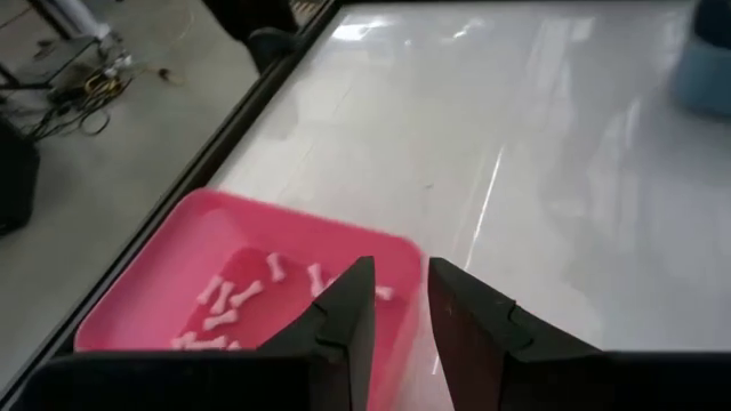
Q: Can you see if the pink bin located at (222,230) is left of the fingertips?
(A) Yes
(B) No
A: (A)
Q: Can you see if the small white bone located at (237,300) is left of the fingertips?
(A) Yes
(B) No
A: (A)
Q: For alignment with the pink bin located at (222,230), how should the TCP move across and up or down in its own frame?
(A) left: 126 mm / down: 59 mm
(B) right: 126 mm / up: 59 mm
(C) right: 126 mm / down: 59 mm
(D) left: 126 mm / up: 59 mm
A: (A)
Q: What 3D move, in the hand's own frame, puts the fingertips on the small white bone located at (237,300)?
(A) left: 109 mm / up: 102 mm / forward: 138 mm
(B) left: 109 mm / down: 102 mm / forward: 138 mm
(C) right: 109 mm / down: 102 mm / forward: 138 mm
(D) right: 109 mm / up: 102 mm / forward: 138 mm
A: (B)
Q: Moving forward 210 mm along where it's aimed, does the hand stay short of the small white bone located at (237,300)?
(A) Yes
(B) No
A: (B)
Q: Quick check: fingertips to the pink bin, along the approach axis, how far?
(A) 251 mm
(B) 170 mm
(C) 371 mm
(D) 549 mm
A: (B)
